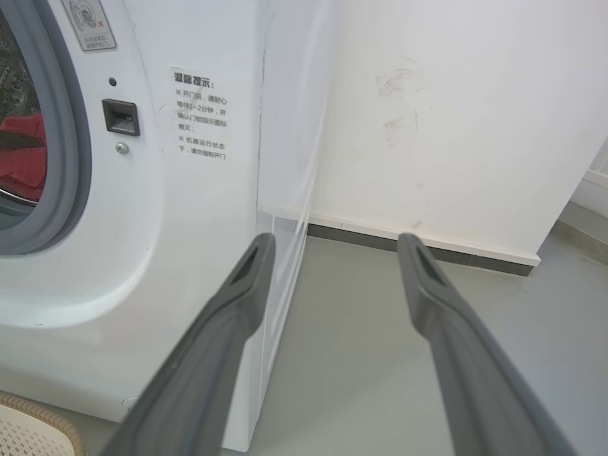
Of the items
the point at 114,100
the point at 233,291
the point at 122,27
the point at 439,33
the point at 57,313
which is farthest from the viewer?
the point at 439,33

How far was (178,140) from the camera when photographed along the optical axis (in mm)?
200

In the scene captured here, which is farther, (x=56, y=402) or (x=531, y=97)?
(x=531, y=97)

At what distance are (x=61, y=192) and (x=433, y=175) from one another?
2.526 ft

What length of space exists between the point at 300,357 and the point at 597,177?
1348mm

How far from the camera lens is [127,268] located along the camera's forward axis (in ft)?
0.987

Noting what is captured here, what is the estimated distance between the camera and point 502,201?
2.611ft

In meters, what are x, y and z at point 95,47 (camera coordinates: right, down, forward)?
(-0.129, -0.112, 0.199)

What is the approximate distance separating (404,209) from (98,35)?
0.792 meters

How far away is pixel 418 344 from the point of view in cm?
66.9

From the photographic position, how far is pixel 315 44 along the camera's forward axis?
1.101 feet

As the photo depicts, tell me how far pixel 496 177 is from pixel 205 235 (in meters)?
0.792

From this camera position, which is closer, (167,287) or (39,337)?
(167,287)

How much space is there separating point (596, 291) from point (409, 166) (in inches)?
28.65

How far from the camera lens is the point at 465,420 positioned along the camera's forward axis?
60 mm

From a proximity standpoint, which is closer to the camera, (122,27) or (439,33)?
(122,27)

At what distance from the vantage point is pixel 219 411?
0.068 meters

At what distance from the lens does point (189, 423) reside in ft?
0.193

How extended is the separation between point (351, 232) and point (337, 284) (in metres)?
0.193

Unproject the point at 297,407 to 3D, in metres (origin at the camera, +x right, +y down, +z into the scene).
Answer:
(-0.011, 0.311, 0.544)

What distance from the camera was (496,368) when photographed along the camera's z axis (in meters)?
0.060

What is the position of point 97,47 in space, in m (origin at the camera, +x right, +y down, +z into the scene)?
(-0.128, -0.112, 0.199)

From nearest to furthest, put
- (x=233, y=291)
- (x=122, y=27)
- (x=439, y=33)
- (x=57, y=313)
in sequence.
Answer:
(x=233, y=291)
(x=122, y=27)
(x=57, y=313)
(x=439, y=33)
